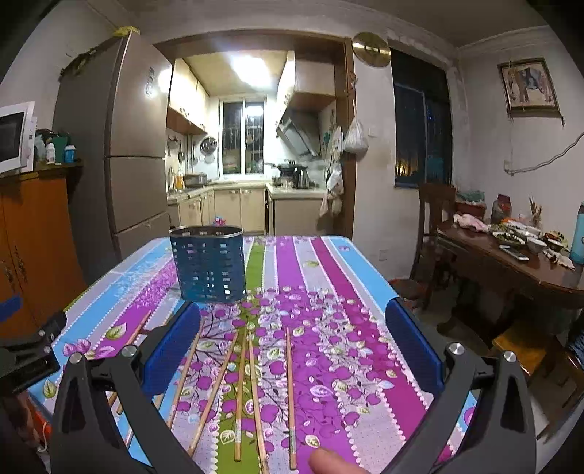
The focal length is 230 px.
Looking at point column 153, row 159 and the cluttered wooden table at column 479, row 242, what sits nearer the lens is the cluttered wooden table at column 479, row 242.
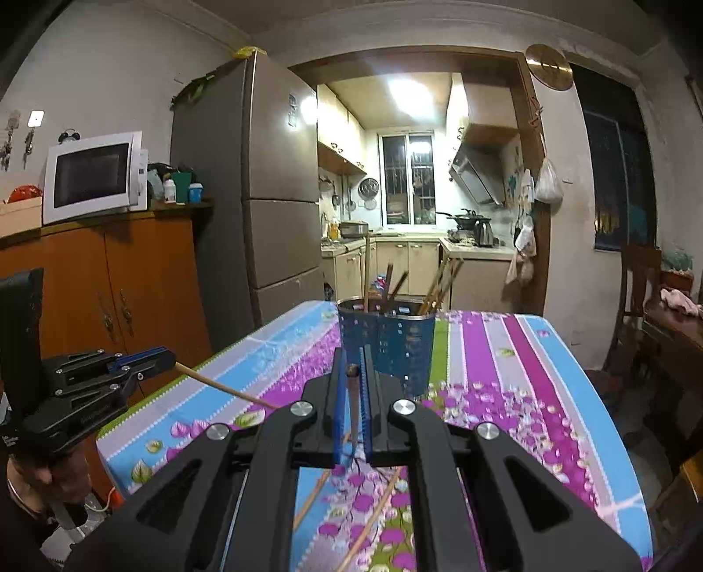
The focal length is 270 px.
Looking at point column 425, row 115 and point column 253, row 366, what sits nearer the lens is point column 253, row 366.
